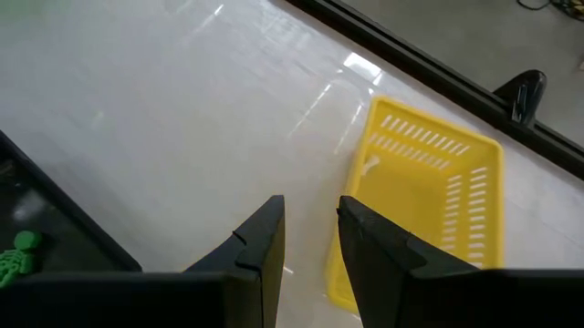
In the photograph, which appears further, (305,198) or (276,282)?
(305,198)

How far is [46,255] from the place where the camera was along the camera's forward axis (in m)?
0.196

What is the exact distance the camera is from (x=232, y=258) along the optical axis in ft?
0.206

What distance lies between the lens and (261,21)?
312mm

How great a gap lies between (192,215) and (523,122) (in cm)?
32.7

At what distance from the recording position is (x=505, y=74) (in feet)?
5.212

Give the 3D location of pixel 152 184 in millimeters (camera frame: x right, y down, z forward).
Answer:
(-107, 18, 230)

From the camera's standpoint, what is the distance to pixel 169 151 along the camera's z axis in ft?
0.794

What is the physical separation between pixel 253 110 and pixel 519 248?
272mm

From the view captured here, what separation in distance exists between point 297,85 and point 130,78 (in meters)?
0.150

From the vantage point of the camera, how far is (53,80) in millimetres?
246

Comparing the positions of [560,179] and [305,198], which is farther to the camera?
[560,179]

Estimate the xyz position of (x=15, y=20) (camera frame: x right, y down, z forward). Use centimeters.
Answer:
(-24.2, -12.4, 26.0)

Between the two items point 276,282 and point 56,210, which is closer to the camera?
point 276,282

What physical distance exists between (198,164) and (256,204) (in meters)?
0.058

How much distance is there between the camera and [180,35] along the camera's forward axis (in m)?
0.287

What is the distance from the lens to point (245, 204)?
0.238 m

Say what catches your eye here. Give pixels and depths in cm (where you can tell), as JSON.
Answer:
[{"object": "green trinket", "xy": [14, 257]}, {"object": "yellow basket", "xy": [429, 190], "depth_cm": 26.7}]
